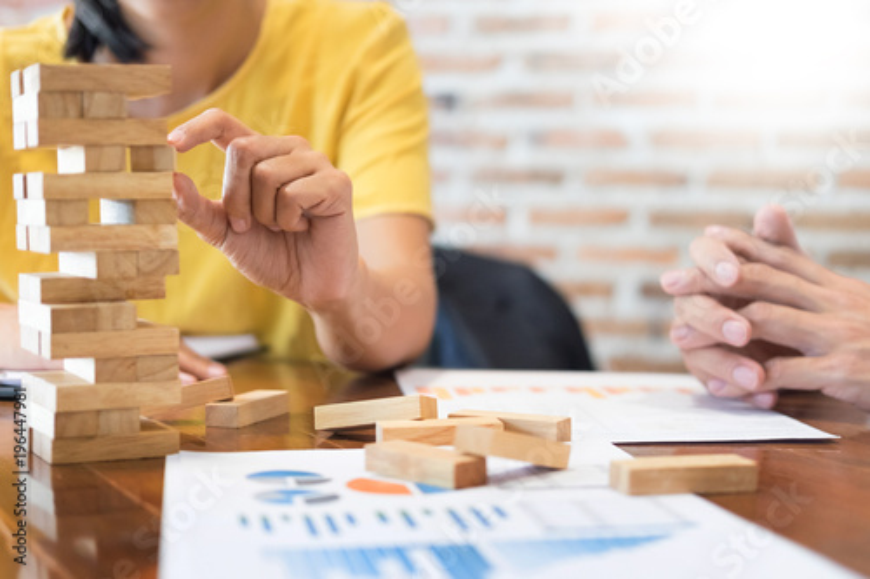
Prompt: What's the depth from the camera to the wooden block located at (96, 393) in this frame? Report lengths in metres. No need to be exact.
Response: 0.74

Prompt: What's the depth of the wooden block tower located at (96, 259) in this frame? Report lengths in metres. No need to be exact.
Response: 0.73

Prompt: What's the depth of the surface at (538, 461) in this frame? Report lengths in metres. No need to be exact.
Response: 0.73

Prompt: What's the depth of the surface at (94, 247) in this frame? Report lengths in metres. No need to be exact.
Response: 0.73

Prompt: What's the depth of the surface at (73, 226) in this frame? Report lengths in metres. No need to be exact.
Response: 0.73

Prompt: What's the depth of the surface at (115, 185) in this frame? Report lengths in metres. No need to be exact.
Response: 0.73

